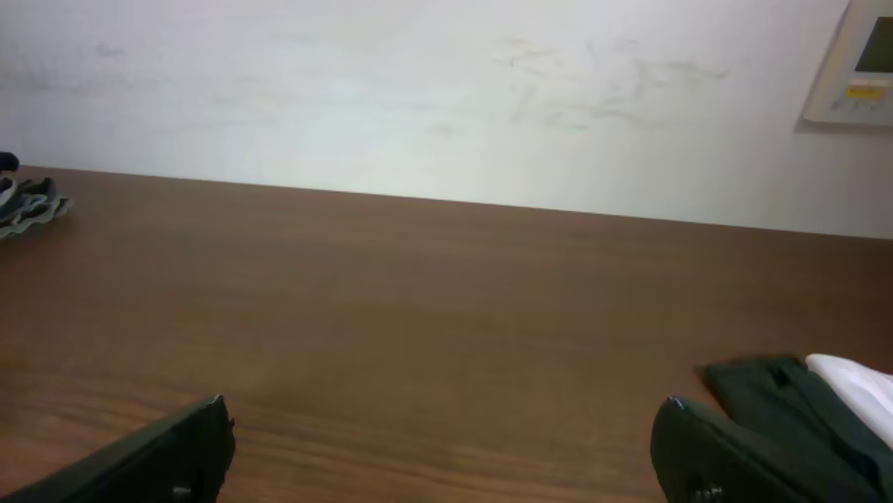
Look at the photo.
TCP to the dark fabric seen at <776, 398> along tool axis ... 17cm
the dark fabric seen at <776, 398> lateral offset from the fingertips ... 23cm right
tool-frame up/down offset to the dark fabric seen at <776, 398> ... 15cm down
